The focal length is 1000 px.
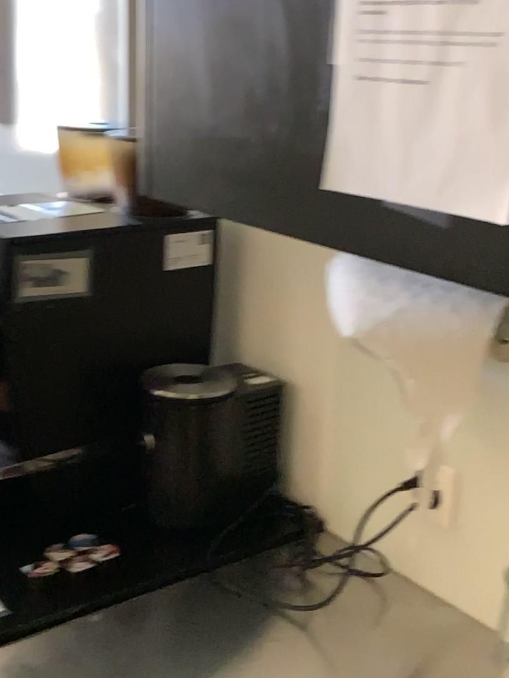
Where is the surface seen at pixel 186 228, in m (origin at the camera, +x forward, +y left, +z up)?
(1.52, 0.10, 0.17)

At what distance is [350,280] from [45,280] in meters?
0.43

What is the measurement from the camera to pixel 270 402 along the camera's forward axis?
1.51 metres

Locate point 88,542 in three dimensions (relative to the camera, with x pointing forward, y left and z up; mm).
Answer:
(1432, 235, -287)

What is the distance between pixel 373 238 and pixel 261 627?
2.05 ft

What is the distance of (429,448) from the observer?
1367mm

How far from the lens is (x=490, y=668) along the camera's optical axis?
4.13 ft

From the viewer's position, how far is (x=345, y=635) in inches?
51.1

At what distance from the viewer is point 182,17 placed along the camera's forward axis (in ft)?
3.44

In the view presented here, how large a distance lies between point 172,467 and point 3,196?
114 cm

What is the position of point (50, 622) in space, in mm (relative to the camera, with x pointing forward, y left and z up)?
(1262, 252, -350)

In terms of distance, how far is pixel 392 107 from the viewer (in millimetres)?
841

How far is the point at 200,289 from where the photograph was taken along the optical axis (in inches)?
61.2

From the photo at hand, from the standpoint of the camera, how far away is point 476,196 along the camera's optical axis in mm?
766

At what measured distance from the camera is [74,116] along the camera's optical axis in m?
2.00
